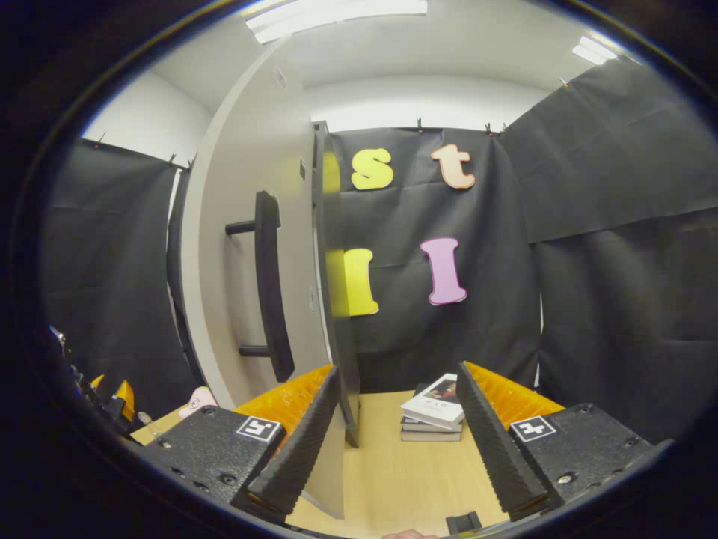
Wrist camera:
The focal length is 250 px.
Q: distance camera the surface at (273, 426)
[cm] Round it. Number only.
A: 7
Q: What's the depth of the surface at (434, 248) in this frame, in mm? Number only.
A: 925
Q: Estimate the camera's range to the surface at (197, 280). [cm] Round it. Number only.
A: 13
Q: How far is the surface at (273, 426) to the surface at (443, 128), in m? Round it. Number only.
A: 1.32
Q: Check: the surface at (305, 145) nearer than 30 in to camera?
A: Yes.
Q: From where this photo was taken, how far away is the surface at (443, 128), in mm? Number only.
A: 958
